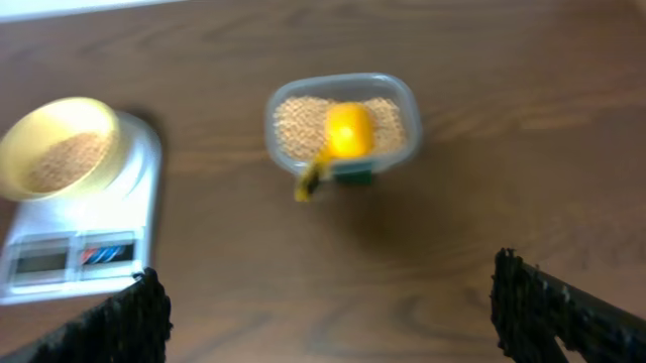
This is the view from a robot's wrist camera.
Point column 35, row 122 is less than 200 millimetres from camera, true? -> no
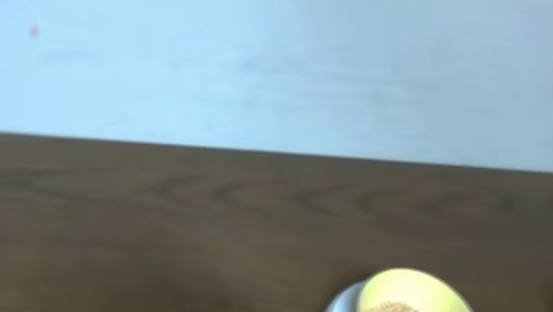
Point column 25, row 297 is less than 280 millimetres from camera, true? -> no
